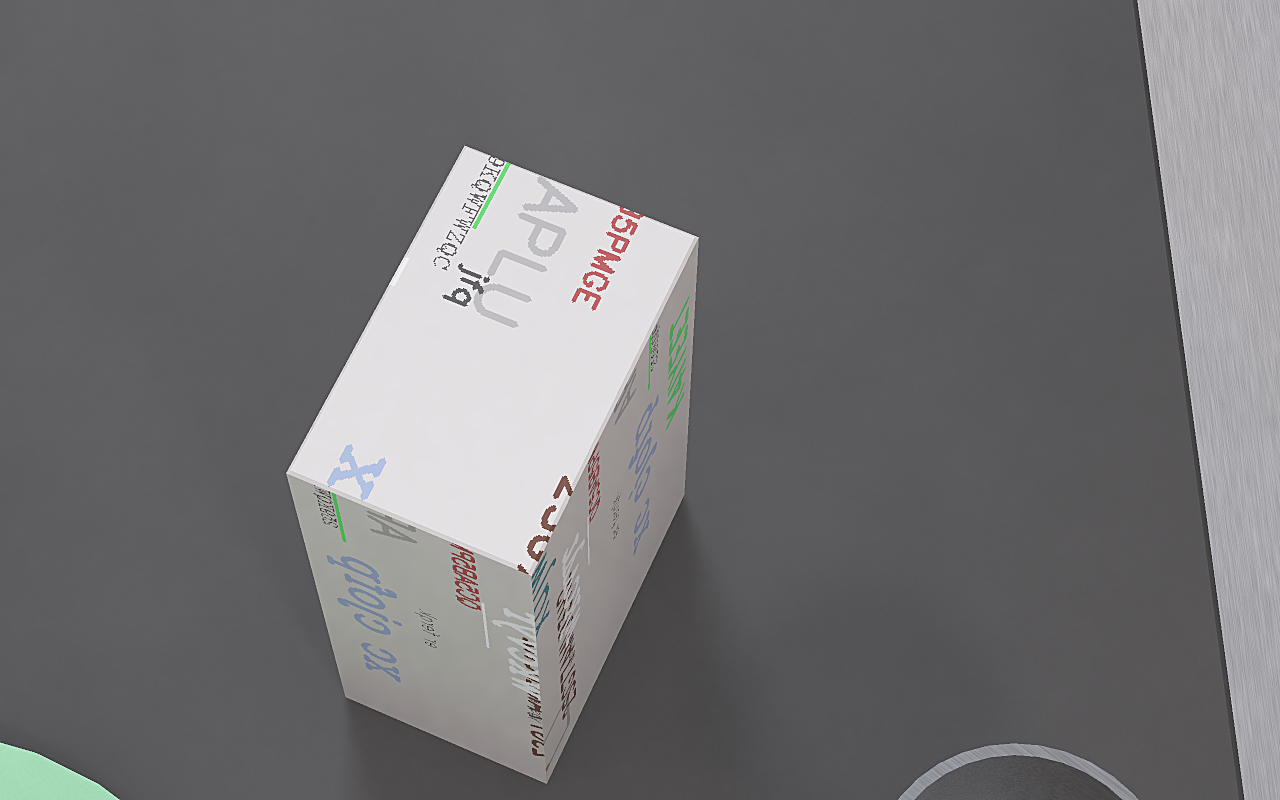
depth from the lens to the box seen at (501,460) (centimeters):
64.8
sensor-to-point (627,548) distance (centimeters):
75.4
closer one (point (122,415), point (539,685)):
point (539,685)
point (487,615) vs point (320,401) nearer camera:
point (487,615)
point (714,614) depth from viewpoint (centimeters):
80.1
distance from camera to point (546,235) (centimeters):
67.3
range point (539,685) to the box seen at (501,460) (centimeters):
8.1
